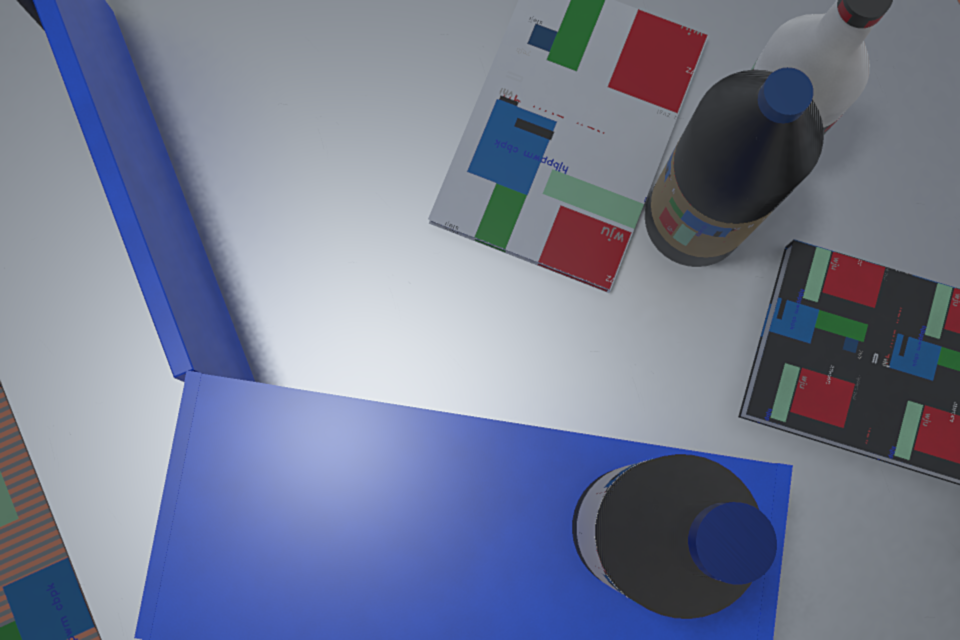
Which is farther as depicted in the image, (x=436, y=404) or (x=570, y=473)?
(x=436, y=404)

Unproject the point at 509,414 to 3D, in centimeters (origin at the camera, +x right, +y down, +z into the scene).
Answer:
(2.5, 8.0, 98.4)

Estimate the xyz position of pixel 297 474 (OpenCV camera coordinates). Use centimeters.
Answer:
(-11.5, 9.7, 73.5)

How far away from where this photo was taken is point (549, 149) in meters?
1.005

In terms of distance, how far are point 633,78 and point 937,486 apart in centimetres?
43.0

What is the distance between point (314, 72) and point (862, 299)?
509 millimetres

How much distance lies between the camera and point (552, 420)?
3.225 feet

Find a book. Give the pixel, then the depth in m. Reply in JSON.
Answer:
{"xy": [569, 135], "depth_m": 1.006}

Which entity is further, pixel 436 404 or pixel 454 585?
pixel 436 404

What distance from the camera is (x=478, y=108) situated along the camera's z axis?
1010 mm

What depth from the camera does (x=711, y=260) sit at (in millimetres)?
980

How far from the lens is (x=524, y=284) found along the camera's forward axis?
100.1 cm

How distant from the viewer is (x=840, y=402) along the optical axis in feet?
3.132

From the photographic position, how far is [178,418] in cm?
74.0

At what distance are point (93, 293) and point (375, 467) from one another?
15.46 inches

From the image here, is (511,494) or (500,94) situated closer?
(511,494)

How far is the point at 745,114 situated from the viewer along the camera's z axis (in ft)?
2.410

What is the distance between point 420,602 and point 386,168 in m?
0.428
